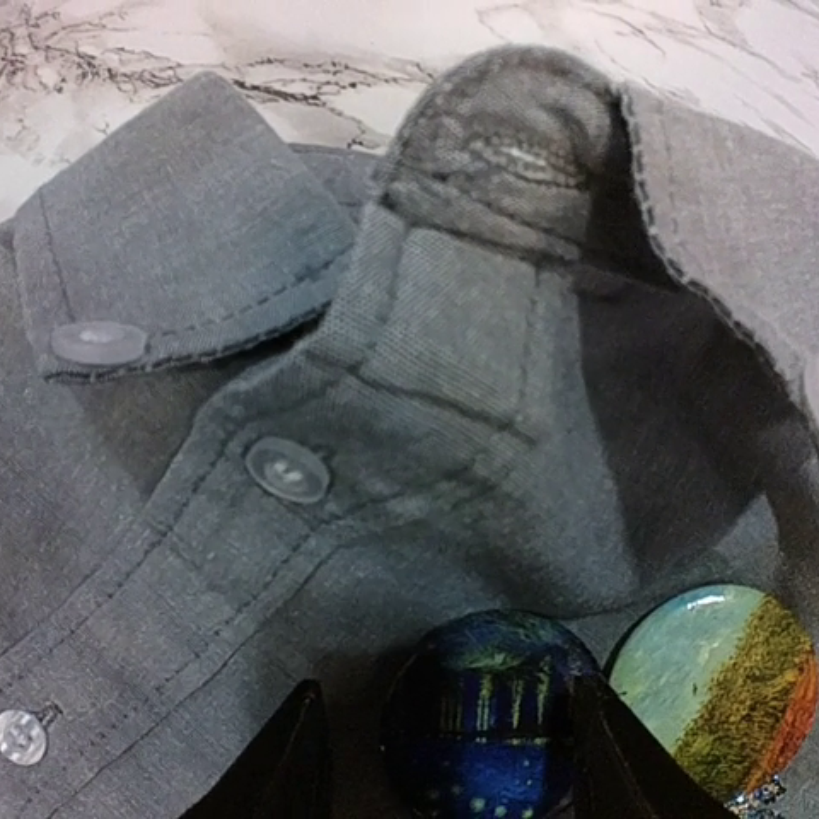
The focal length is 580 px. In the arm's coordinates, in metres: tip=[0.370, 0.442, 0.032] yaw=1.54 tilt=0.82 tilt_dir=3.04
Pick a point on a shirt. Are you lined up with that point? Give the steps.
Shirt: at (263, 408)
Where the gripper would land if it went straight down: (450, 707)
Gap right in the picture ≈ -0.025 m
Gap up in the picture ≈ 0.039 m
Picture right, in the arm's axes = (cos(yaw), sin(yaw)) = (cos(1.54), sin(1.54)) = (0.031, 1.000)
Picture up, in the arm's axes = (-sin(yaw), cos(yaw)) = (-1.000, 0.031)
Move = gap right × picture right + gap up × picture up = -0.025 × (0.031, 1.000) + 0.039 × (-1.000, 0.031) = (-0.040, -0.024) m
Target = tip + move = (0.370, 0.442) + (-0.040, -0.024) = (0.330, 0.418) m
Length of the move = √((-0.040)² + (-0.024)²) = 0.047 m
Lined up (within 0.02 m)? 0.047 ≥ 0.02, so no
